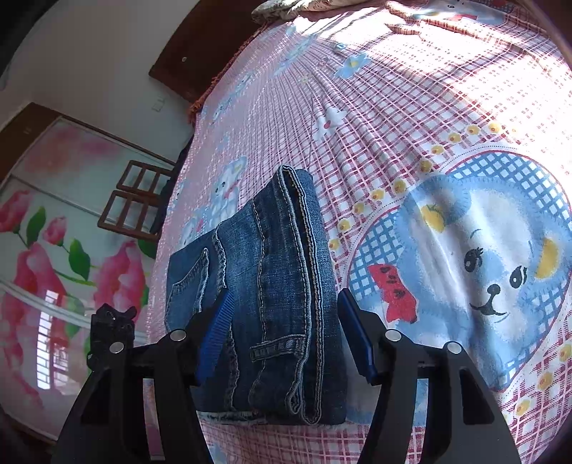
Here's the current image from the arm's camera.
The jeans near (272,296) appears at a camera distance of 14.4 cm.
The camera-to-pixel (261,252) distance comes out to 17.1 cm.
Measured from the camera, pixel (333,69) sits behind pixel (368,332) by 17.1 cm.
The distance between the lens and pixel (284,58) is 46.0 cm.
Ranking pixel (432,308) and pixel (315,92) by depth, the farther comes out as pixel (315,92).
